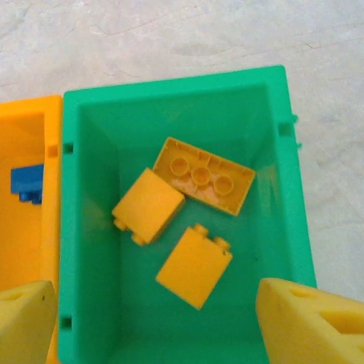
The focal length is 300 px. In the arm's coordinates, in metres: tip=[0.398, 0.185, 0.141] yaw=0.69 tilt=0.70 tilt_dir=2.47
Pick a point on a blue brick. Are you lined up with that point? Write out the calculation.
Blue brick: pixel (27, 184)
Spot straight below the gripper: (180, 274)
Error right in the picture ~ -0.107 m
Error up in the picture ~ 0.061 m
Picture right, in the arm's axes = (cos(yaw), sin(yaw)) = (cos(0.69), sin(0.69)) = (0.771, 0.637)
Picture up, in the arm's axes = (-sin(yaw), cos(yaw)) = (-0.637, 0.771)
Move = error right * picture right + error up * picture up = -0.107 * (0.771, 0.637) + 0.061 * (-0.637, 0.771) = (-0.121, -0.021) m
New position = tip + move = (0.398, 0.185) + (-0.121, -0.021) = (0.277, 0.164) m
Distance to move = sqrt((-0.121)**2 + (-0.021)**2) = 0.123 m
Lined up (within 0.02 m)? 0.123 >= 0.02, so no
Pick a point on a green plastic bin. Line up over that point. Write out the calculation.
Green plastic bin: pixel (82, 251)
Spot straight below the gripper: (180, 274)
Error right in the picture ~ -0.047 m
Error up in the picture ~ 0.013 m
Picture right, in the arm's axes = (cos(yaw), sin(yaw)) = (cos(0.69), sin(0.69)) = (0.771, 0.637)
Picture up, in the arm's axes = (-sin(yaw), cos(yaw)) = (-0.637, 0.771)
Move = error right * picture right + error up * picture up = -0.047 * (0.771, 0.637) + 0.013 * (-0.637, 0.771) = (-0.045, -0.020) m
New position = tip + move = (0.398, 0.185) + (-0.045, -0.020) = (0.353, 0.165) m
Distance to move = sqrt((-0.045)**2 + (-0.020)**2) = 0.049 m
Lined up before moving (within 0.02 m)? 0.049 >= 0.02, so no
